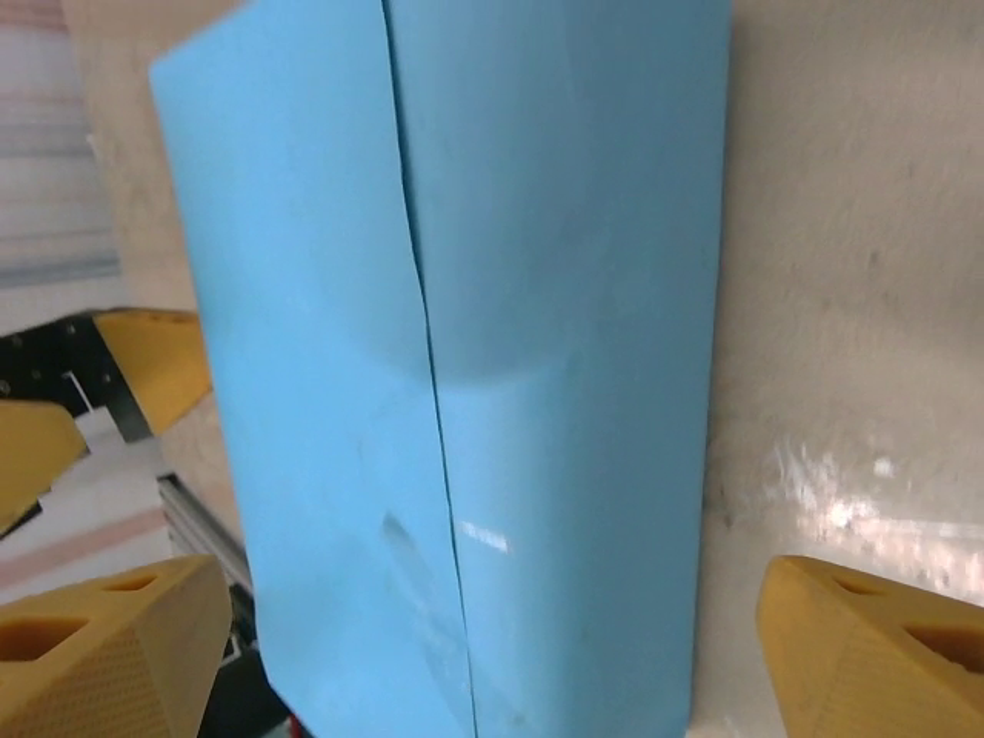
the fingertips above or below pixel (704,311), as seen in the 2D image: below
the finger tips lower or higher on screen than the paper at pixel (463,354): lower
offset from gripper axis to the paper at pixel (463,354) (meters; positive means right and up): -0.006, 0.024
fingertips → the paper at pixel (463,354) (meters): 0.041
